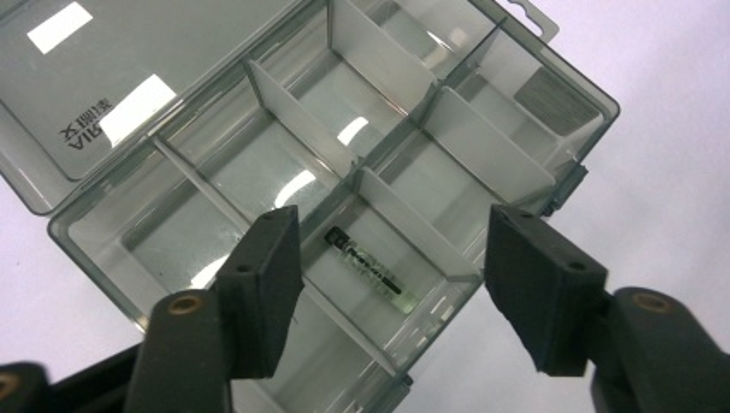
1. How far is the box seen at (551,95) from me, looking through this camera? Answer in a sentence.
The depth is 0.178 m.
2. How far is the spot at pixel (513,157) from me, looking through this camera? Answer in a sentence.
The depth is 0.154 m.
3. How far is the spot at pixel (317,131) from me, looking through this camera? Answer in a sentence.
The depth is 0.154 m.
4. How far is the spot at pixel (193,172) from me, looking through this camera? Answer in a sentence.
The depth is 0.165 m.
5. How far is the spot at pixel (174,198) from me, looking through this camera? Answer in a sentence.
The depth is 0.176 m.
